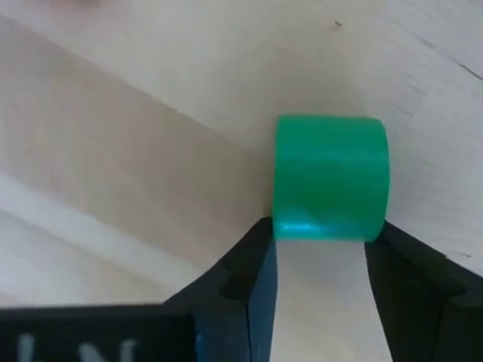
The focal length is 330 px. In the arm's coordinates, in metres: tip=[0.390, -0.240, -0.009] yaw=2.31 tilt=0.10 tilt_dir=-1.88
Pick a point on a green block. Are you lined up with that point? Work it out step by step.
Green block: at (330, 191)
Going straight down, the gripper lands at: (319, 234)
Offset right in the image: about 0.001 m
Offset up in the image: about 0.022 m
Image right, in the arm's axes = (cos(yaw), sin(yaw)) = (cos(2.31), sin(2.31)) = (-0.674, 0.739)
Image up, in the arm's axes = (-sin(yaw), cos(yaw)) = (-0.739, -0.674)
Move = offset right * image right + offset up * image up = 0.001 * (-0.674, 0.739) + 0.022 * (-0.739, -0.674) = (-0.017, -0.014) m
Goal = tip + move = (0.390, -0.240) + (-0.017, -0.014) = (0.373, -0.254) m
Distance to move = sqrt((-0.017)^2 + (-0.014)^2) = 0.022 m
Lined up (within 0.02 m)? 0.022 >= 0.02, so no
